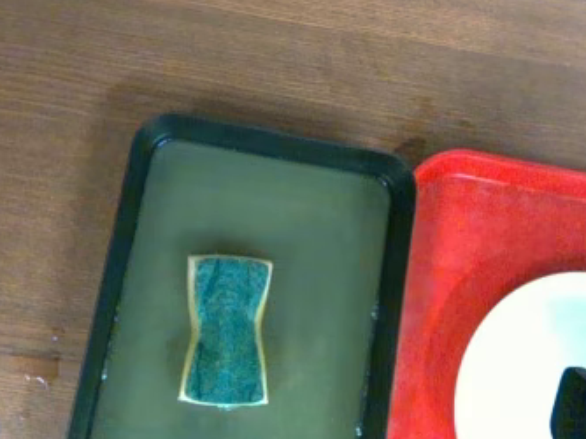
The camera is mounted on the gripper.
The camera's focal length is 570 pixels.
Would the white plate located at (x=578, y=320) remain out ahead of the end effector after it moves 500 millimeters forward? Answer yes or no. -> No.
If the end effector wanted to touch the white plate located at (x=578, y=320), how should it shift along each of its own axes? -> Right: 213 millimeters / down: 180 millimeters / forward: 254 millimeters.
